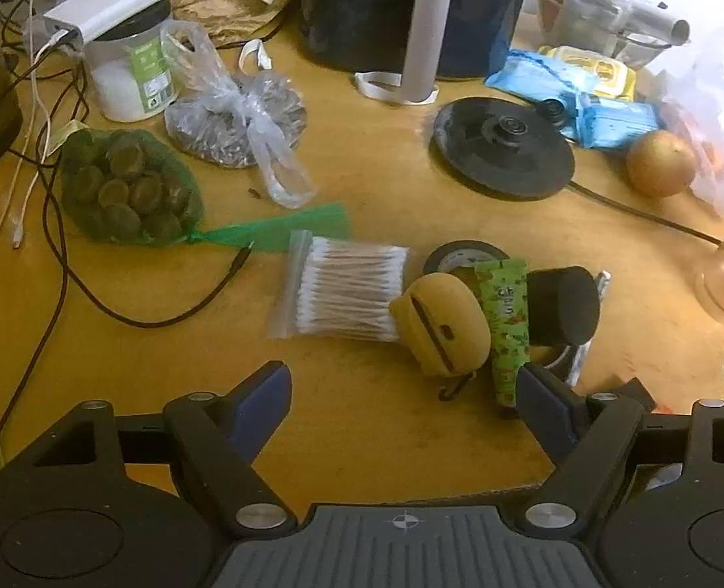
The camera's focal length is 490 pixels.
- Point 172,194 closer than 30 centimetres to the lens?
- No
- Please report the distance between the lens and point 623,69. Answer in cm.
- About 51.6 centimetres
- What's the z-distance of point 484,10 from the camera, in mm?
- About 450 millimetres
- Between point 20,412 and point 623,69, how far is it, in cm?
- About 73.1 centimetres
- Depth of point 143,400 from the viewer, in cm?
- About 31.2 centimetres
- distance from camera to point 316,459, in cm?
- About 30.5 centimetres
